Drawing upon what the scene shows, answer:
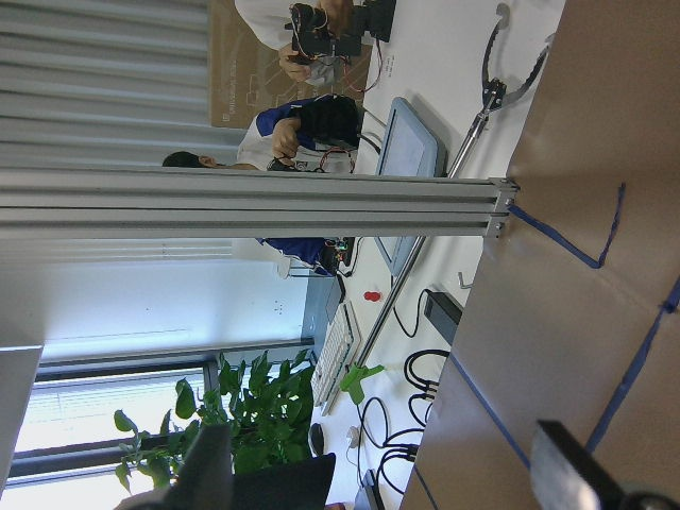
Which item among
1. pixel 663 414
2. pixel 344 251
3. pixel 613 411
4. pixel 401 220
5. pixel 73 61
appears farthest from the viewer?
pixel 73 61

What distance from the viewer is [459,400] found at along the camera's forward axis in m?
0.686

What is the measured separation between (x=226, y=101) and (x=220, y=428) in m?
2.844

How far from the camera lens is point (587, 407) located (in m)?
0.475

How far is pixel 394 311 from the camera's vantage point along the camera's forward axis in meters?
1.045

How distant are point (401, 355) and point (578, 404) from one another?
55.9 centimetres

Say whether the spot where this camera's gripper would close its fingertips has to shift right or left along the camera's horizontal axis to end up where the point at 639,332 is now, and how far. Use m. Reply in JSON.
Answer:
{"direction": "right", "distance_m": 0.241}

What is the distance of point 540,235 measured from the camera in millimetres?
528

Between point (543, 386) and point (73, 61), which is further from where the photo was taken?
point (73, 61)

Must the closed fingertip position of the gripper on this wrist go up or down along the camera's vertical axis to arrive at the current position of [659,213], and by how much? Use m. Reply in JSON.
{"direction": "up", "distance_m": 0.092}

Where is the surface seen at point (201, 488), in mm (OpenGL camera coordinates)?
(-33, -54, -114)

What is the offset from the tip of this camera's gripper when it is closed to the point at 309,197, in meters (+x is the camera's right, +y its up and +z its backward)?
(-0.044, 0.115, -0.326)

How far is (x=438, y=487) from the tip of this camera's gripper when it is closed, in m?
0.671

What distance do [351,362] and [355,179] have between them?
2.935ft

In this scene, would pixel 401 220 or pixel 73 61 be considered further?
pixel 73 61

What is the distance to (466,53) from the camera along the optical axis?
782 millimetres

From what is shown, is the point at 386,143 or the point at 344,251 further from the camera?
the point at 344,251

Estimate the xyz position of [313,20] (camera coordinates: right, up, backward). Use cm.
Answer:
(-6.2, 51.1, -107.6)

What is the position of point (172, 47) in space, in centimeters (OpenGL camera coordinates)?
(-102.3, 125.5, -297.9)

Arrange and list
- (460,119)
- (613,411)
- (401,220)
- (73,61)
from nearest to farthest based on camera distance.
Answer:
(613,411) → (401,220) → (460,119) → (73,61)

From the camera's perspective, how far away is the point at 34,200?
410mm

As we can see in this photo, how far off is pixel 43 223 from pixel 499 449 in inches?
21.77

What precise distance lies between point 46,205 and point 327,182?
0.809 feet

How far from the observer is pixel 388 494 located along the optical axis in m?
1.040

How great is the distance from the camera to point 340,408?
4.610 feet

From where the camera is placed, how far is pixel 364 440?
122.6 cm

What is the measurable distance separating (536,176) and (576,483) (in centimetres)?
46.3
